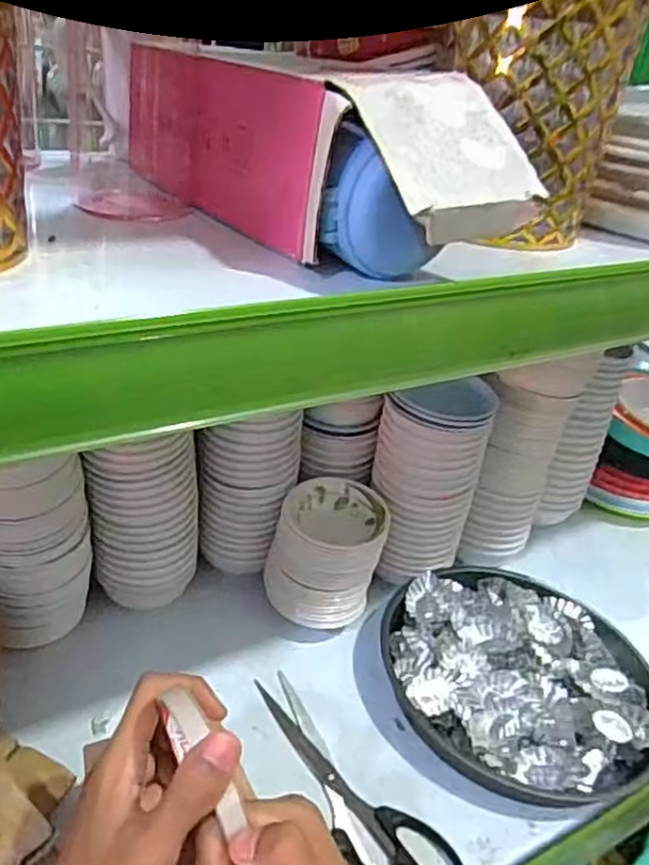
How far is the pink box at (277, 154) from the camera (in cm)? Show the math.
Edge pixels: (127, 146), (545, 190)
Actual size ≈ 21.0 cm
Apparent size = sqrt((545 - 127)^2 + (190 - 146)^2) = 420 px
Focal length ≈ 700 px
Distance = focal length * actual size / apparent size = 700 * 21.0 / 420 = 35.0 cm
